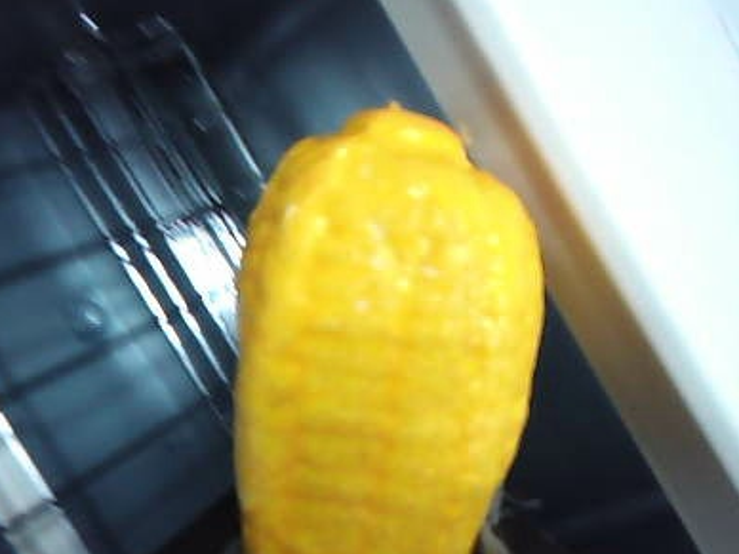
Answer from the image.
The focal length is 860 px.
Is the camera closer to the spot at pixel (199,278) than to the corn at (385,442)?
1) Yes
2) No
2)
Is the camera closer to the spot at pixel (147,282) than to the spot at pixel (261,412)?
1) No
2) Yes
1)
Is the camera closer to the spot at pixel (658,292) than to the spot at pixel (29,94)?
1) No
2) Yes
2)
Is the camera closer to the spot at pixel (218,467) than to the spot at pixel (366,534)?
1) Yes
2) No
2)
